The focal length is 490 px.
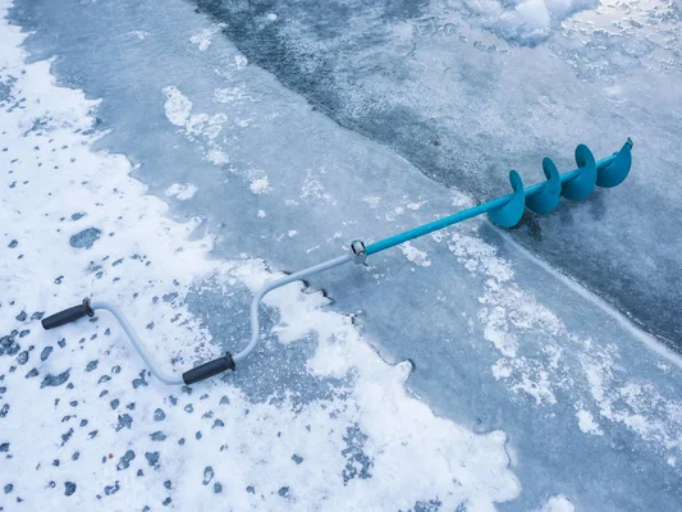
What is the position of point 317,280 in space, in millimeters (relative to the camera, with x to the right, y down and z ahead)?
(-117, 128, 2515)

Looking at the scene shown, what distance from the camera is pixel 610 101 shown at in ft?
10.4

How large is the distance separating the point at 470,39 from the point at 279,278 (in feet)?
8.11

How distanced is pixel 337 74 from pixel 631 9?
7.94 ft

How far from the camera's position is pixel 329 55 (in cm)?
363

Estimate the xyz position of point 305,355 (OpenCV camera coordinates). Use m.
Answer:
(-0.16, 0.46, 2.28)

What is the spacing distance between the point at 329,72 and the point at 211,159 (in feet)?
3.66

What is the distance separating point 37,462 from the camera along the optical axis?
208 centimetres

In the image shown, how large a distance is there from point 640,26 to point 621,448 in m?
3.24

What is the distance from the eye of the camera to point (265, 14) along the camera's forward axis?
13.2 ft

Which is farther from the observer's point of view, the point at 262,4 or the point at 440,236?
the point at 262,4

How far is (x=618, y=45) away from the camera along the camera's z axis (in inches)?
139

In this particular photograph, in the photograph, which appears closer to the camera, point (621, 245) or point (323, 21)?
point (621, 245)

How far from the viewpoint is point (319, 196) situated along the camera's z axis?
2.83 metres

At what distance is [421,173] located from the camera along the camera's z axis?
114 inches

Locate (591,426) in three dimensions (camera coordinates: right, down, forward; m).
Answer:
(1.05, 0.71, 2.01)

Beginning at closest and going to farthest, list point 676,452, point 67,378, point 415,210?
1. point 676,452
2. point 67,378
3. point 415,210

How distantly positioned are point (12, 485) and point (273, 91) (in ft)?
8.65

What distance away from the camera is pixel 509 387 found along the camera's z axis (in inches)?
83.9

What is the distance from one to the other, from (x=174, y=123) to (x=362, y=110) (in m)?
1.24

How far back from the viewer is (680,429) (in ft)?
6.50

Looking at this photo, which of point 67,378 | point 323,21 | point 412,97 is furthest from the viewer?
point 323,21

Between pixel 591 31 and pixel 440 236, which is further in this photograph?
pixel 591 31
